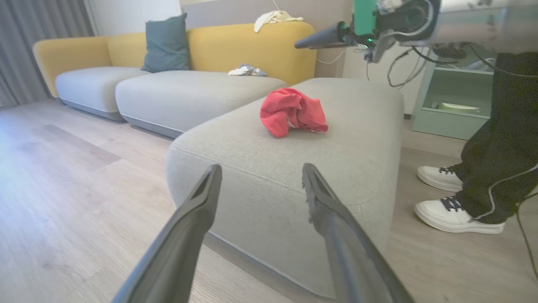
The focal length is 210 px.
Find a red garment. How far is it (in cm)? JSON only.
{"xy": [290, 110], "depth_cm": 45.6}
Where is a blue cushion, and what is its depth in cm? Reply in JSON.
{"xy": [167, 57], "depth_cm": 163.0}
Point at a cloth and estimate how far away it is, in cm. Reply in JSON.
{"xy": [490, 162], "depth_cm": 58.7}
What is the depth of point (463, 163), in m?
0.77
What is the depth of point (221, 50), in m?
1.51
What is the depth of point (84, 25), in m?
2.65
